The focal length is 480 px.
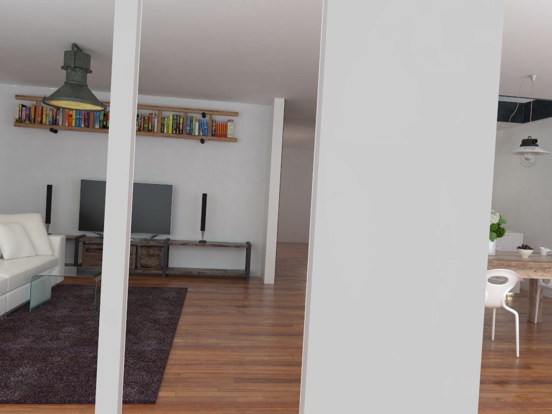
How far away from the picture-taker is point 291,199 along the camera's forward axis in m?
12.7

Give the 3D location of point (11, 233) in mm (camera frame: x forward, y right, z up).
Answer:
(4793, -2651, -268)

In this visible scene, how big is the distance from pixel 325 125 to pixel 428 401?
1.29 m

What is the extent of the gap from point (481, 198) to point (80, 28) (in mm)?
3534

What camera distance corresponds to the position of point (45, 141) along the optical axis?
21.6 feet

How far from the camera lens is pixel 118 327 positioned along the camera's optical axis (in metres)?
1.93

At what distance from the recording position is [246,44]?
13.8 feet

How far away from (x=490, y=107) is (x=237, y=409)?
2000mm

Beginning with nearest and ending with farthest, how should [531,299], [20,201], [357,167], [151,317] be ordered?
[357,167], [151,317], [531,299], [20,201]

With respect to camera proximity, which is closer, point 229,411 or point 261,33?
point 229,411

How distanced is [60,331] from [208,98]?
3.95 meters

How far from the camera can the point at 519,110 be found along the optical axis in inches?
284

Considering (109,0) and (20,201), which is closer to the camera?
(109,0)

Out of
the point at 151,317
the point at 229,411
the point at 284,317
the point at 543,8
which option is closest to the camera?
the point at 229,411

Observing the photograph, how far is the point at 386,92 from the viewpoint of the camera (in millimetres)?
2047

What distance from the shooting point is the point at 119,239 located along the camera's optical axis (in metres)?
1.92

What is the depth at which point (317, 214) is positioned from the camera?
202cm

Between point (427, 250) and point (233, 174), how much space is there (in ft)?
16.6

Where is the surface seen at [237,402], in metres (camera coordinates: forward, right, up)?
(2.71, -0.22, -1.11)

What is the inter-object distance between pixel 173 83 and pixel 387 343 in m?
4.72

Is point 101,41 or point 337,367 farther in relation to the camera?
point 101,41

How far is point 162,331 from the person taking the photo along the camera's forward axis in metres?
3.95

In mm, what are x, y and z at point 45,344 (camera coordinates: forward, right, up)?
(3453, -1668, -991)
